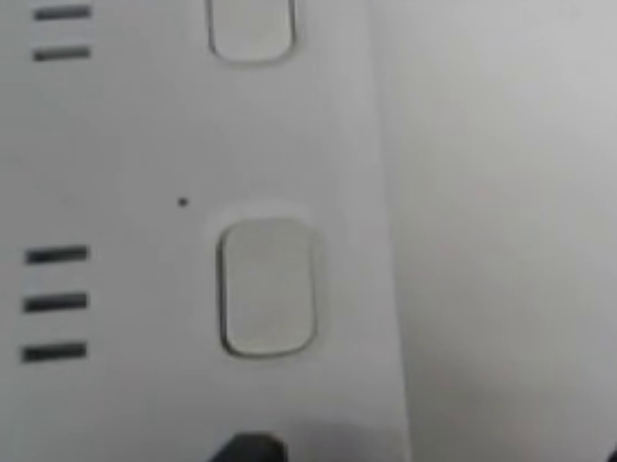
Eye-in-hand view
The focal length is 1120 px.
### What's farther from the viewpoint: point (212, 438) or point (556, 247)?
Point (556, 247).

### Give the 3D distance separating point (527, 166) and point (148, 175). Answer in centimeters.
5.5 centimeters.

### Is it point (527, 166) or point (286, 286) that's farther from the camera?
Point (527, 166).

### What is the depth value of point (307, 297), in centimeters?
13.1 centimeters.

### what is distance of point (148, 175) to the camera
Answer in centimeters.
13.8 centimeters.

### Give me the range from the camera to point (19, 318). Answer in centimeters.
13.2 centimeters.

